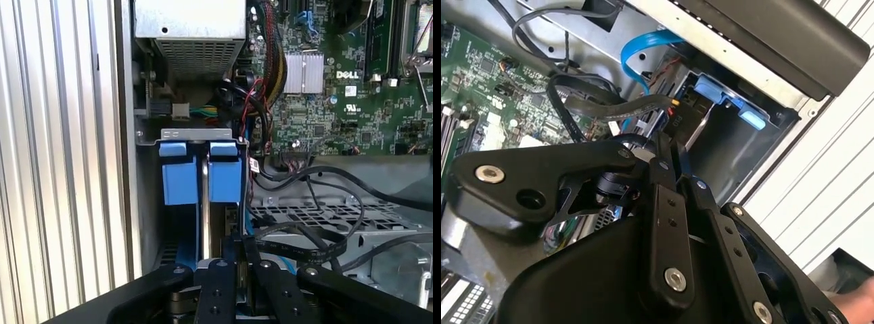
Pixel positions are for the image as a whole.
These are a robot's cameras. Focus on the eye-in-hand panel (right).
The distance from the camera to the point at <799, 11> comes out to thirteen centimetres.
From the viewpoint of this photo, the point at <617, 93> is thirty centimetres away.
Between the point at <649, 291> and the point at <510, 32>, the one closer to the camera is the point at <649, 291>.
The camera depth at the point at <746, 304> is seven centimetres.
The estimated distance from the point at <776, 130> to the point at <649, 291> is fourteen centimetres.
